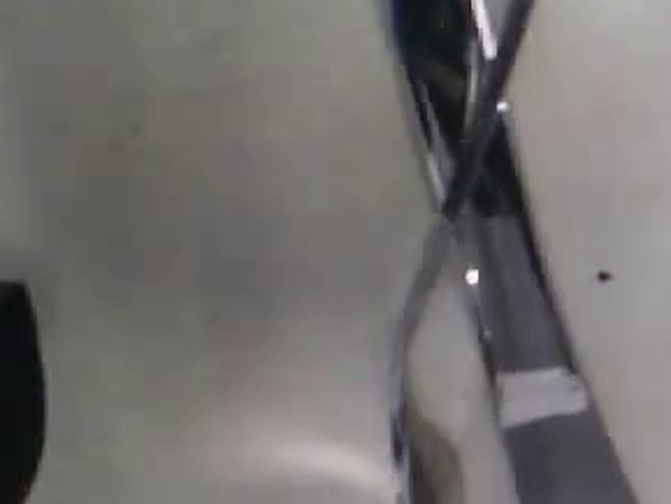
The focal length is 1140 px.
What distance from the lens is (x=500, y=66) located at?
0.126m

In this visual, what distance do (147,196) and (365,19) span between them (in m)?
0.034

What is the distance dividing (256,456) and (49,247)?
0.038 metres

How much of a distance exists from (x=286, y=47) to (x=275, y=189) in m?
0.018

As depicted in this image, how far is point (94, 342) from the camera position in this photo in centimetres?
14.9

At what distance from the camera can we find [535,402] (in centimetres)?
14.7

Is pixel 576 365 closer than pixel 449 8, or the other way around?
pixel 449 8

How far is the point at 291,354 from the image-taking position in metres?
0.148

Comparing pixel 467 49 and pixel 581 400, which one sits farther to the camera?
pixel 581 400

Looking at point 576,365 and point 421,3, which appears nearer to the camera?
point 421,3

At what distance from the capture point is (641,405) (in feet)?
0.482

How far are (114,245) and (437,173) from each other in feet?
0.130

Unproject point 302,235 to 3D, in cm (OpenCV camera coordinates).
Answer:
(-0.4, -0.2, 13.9)

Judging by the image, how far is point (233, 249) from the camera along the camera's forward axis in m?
0.141

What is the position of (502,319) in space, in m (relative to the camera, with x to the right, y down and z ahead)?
(0.021, 0.008, 0.142)

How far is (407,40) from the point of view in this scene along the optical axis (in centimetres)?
12.5

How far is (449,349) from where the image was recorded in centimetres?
14.5

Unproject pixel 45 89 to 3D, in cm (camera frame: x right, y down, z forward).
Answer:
(-3.2, -1.9, 13.3)

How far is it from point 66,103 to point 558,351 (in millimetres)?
66

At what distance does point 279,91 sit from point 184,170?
0.015 metres

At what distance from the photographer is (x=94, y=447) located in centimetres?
15.6
